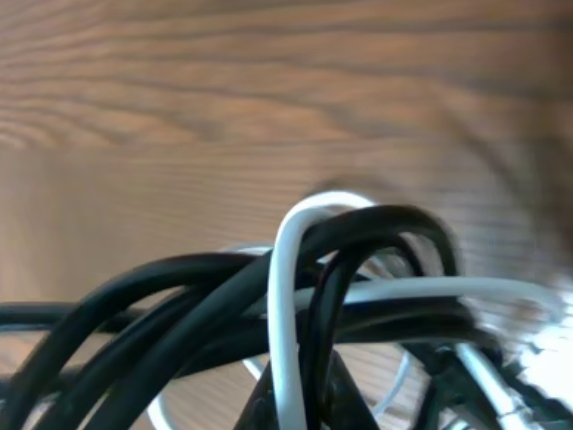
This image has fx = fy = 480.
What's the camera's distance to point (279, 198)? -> 8.2 in
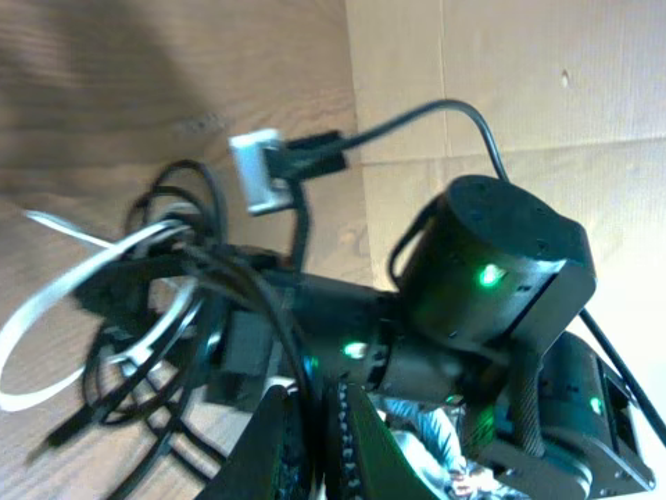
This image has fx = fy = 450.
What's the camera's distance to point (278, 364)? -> 8.0 in
